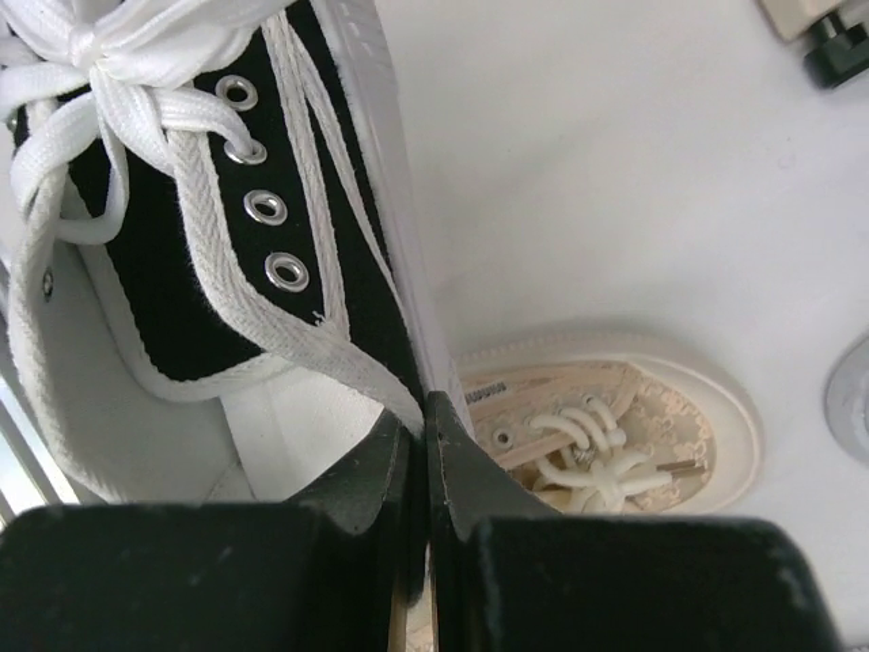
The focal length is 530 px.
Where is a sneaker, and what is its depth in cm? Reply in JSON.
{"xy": [266, 279], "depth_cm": 10.9}
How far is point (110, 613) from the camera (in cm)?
3.0
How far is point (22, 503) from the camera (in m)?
0.319
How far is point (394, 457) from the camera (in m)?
0.095
